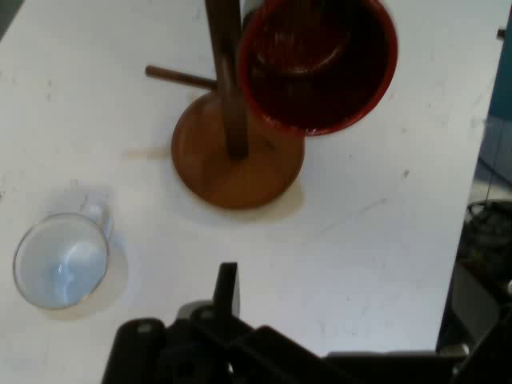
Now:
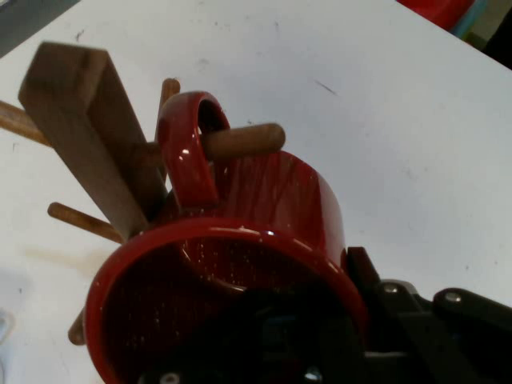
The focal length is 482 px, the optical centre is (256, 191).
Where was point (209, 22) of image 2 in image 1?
out of view
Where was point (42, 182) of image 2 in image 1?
[85, 115]
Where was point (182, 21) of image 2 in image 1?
out of view
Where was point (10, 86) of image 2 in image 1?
[22, 53]
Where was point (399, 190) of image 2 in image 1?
hidden
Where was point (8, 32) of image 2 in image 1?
out of view
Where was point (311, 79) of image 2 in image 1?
out of view
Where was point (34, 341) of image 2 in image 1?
[135, 222]
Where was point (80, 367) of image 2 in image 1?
[176, 226]
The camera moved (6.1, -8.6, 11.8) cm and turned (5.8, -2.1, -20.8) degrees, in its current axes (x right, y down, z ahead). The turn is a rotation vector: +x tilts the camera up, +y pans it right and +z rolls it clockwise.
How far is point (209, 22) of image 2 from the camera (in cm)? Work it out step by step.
Match in image 1: out of view, so can't triangulate
Depth ~ 58.0 cm
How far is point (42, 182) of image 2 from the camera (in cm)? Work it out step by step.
Match in image 1: (85, 115)
Lens distortion: small
Without the rotation = (85, 115) rotated by (-5.8, 2.1, 20.8) degrees = (135, 113)
Parallax in x = 135 - 42 = 93 px
Pixels from centre = 135 - 256 = -121 px
Depth = (focal length * move right - pixels from centre * move ahead) / parallax = (482 * 6.1 - (-121) * 11.8) / 93 = (2940.2 - (-1427.8)) / 93 = 4368 / 93 = 47.0 cm
